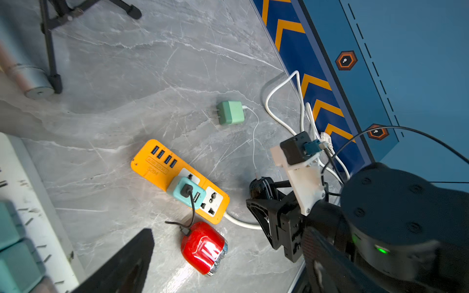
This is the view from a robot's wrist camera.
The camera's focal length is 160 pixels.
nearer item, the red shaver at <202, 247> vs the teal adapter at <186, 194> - the teal adapter
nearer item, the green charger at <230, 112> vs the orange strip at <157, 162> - the orange strip
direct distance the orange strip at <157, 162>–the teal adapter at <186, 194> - 3 inches
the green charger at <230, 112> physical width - 2 inches
